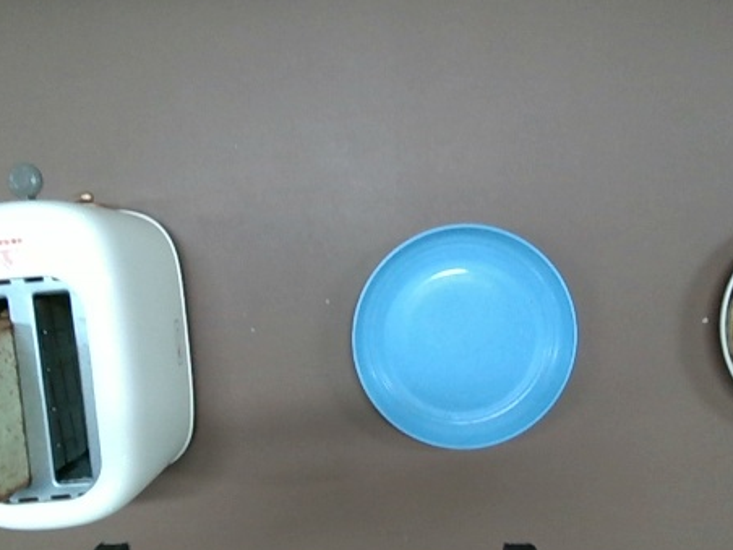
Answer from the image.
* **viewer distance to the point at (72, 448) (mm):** 439
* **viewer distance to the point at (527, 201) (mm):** 575
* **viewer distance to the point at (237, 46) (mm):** 566
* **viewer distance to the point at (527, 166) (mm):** 574
